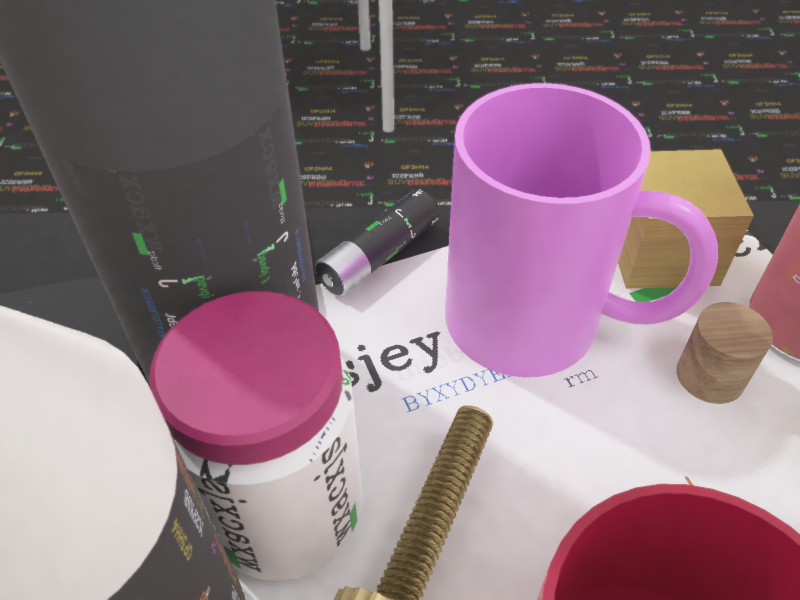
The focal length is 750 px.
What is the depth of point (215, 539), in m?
0.22
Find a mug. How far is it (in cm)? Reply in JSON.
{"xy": [552, 247], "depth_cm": 27.6}
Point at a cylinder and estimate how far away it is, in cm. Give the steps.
Position in the image: (723, 352)
Edge pixels: (700, 399), (746, 307)
Apparent span = √((746 - 700)² + (399 - 307)²) = 103 px
Real span ≈ 4.4 cm
Depth = focal length × real span / apparent span = 750 × 4.4 / 103 = 32.0 cm
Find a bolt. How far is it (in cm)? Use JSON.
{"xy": [432, 511], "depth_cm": 27.2}
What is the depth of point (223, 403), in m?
0.21
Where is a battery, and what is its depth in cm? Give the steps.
Position in the image: (376, 242)
Edge pixels: (365, 226), (389, 257)
Apparent span = √((389 - 365)² + (257 - 226)²) = 39 px
Real span ≈ 2.0 cm
Depth = focal length × real span / apparent span = 750 × 2.0 / 39 = 38.5 cm
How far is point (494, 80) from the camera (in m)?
2.01
